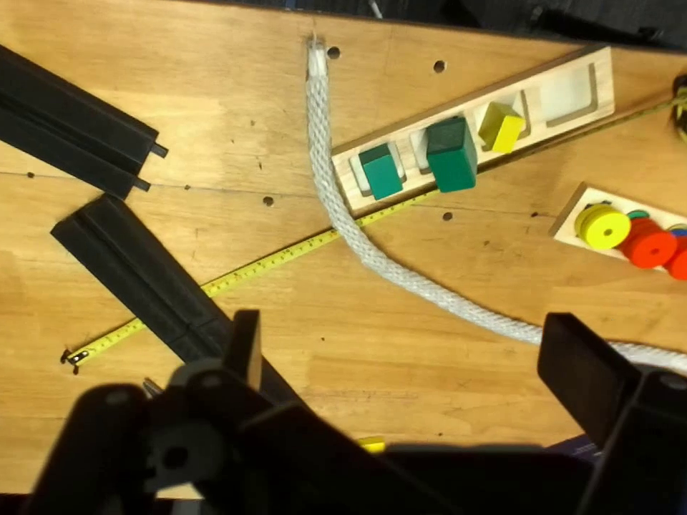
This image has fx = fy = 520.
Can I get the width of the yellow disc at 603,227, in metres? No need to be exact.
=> 0.05 metres.
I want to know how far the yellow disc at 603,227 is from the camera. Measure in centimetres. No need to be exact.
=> 45 centimetres.
